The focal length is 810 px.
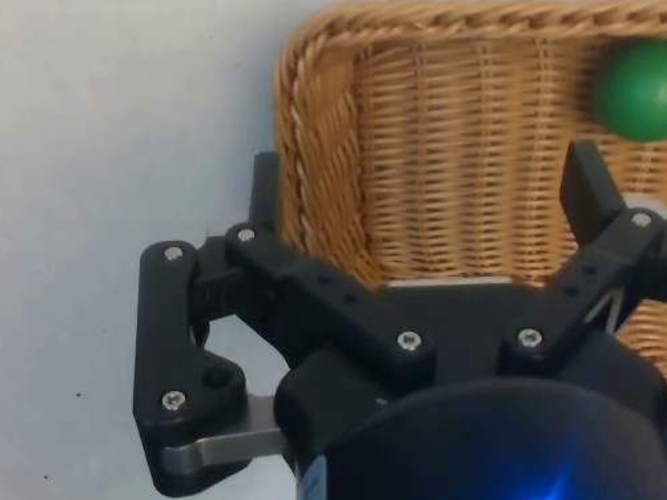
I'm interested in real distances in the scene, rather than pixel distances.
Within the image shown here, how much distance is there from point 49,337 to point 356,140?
0.233 m

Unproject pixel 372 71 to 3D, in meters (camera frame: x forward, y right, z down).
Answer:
(0.372, 0.017, -0.081)

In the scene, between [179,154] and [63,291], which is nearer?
[179,154]

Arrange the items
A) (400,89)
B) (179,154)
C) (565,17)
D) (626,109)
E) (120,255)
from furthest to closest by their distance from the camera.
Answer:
1. (120,255)
2. (179,154)
3. (400,89)
4. (626,109)
5. (565,17)

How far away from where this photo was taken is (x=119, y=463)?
1.785ft

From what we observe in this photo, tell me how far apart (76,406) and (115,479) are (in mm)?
68

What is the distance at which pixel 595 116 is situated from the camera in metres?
0.376

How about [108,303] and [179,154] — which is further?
[108,303]

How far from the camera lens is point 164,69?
39.2 cm

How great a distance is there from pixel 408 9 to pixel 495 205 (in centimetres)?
13.1

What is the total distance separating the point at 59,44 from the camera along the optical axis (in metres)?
0.389

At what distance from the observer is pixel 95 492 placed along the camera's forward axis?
0.561 m

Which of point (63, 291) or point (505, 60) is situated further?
point (63, 291)

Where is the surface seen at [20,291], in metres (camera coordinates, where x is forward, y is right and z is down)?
(0.471, -0.182, 0.025)

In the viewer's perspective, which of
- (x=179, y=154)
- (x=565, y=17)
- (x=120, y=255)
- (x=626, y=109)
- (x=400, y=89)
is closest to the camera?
(x=565, y=17)

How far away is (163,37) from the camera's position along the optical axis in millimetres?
383

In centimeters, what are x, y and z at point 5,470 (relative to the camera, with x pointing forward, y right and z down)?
(55.5, -22.5, 15.2)

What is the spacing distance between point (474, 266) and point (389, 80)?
113mm

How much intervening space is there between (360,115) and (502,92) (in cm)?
6.6

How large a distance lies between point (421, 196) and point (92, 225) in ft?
0.591

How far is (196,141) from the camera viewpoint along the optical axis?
41.1 cm

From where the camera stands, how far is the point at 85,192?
17.00 inches

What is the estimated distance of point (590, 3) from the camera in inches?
12.00
